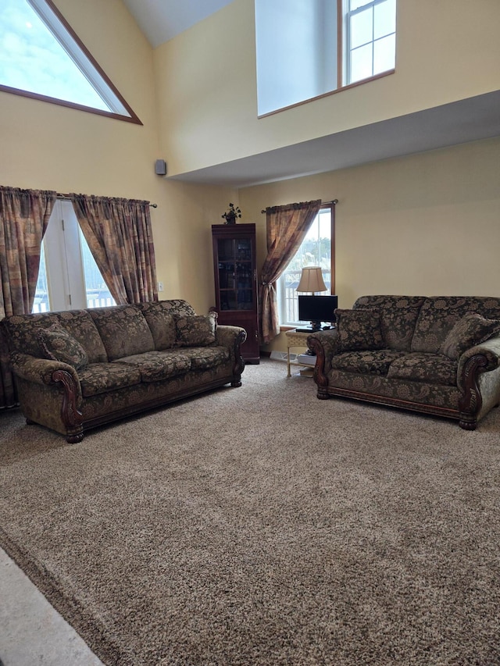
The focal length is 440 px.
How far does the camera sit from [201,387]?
15.3 ft

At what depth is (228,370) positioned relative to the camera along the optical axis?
4938mm

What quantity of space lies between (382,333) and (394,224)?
1390 mm

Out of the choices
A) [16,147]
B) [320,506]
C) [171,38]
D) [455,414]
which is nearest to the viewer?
[320,506]

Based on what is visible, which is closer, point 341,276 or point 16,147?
point 16,147

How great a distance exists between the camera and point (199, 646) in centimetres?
159

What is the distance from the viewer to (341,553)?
207 cm

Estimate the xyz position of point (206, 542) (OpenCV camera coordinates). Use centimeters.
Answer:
(-22, 105, 219)

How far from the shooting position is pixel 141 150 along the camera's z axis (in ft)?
17.8

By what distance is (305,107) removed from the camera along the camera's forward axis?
163 inches

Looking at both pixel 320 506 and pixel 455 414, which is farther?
pixel 455 414

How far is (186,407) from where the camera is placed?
4367 mm

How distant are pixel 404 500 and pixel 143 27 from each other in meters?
5.87

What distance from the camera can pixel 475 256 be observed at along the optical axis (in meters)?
4.55

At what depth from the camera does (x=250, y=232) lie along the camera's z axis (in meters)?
6.02

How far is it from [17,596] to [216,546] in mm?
891

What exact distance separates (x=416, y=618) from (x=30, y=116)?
516cm

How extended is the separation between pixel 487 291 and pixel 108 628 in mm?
4424

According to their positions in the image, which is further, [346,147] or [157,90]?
[157,90]

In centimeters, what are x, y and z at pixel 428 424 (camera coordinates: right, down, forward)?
(151, 77, 368)

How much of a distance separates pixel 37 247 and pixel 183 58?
285 centimetres

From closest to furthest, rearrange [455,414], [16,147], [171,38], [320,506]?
[320,506], [455,414], [16,147], [171,38]

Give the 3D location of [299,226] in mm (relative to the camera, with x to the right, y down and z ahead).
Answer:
(669, -1433, 5883)
